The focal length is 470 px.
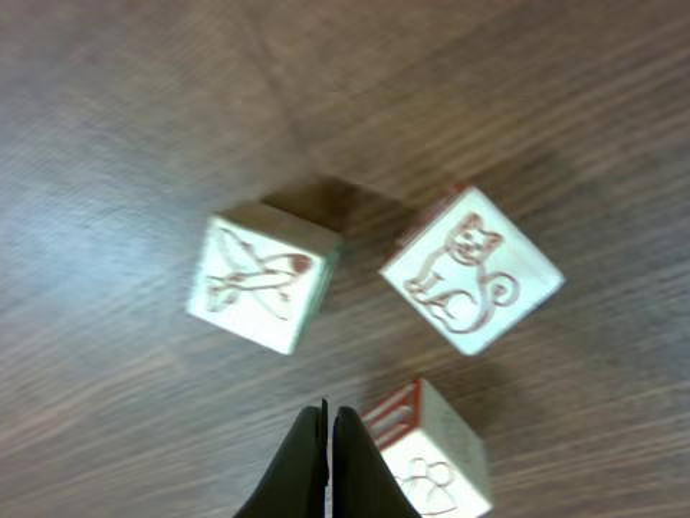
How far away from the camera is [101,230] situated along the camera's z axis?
0.517ft

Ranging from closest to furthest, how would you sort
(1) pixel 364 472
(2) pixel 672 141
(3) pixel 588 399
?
(1) pixel 364 472 → (2) pixel 672 141 → (3) pixel 588 399

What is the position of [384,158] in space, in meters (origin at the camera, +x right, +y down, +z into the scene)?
(0.011, -0.029, 0.136)

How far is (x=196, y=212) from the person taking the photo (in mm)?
150

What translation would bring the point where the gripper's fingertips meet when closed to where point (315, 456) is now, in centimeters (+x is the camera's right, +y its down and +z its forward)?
(-0.1, -0.4, -2.4)

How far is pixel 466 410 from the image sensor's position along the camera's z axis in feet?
0.497

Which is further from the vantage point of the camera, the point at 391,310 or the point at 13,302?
the point at 13,302

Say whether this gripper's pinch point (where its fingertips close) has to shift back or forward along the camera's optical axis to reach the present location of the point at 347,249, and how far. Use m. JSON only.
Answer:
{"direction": "forward", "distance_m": 0.050}

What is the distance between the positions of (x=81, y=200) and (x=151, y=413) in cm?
8.2

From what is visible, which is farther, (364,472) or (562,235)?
(562,235)

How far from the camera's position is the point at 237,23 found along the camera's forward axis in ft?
0.439

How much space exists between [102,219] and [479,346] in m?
0.128

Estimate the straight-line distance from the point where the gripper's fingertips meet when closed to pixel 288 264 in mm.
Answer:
41

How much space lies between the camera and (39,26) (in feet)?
0.472

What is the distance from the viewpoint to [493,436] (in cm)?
15.2

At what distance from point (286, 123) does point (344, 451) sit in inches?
3.86

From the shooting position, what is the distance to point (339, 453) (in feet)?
0.235

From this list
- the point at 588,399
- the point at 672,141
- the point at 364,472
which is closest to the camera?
the point at 364,472

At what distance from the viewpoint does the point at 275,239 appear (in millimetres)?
116

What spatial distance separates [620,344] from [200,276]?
0.121 meters

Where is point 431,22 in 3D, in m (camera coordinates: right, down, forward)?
(0.023, -0.064, 0.126)

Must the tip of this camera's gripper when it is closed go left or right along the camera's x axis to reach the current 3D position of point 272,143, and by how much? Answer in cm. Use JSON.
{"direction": "left", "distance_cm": 1.9}

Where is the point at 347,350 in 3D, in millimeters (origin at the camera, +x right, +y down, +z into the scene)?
(1, 30, 153)

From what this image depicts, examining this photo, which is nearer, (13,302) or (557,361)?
(557,361)

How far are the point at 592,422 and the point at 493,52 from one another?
0.372ft

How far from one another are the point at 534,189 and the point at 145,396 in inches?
5.94

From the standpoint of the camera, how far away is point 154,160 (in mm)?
148
